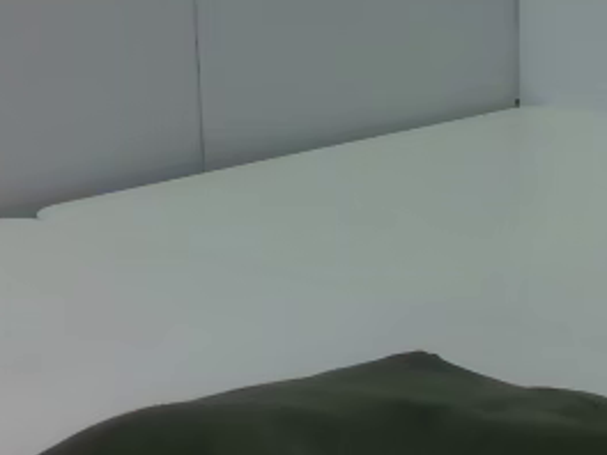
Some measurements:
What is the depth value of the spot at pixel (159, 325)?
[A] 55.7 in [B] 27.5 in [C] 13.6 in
B

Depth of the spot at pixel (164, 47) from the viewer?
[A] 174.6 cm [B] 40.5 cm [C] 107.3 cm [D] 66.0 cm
C

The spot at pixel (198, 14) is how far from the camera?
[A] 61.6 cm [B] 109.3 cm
B

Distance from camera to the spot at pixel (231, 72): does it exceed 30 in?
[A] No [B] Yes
B

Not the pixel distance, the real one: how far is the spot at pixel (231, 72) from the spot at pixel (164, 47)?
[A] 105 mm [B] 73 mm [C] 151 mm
B

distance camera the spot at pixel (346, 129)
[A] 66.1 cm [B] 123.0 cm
B

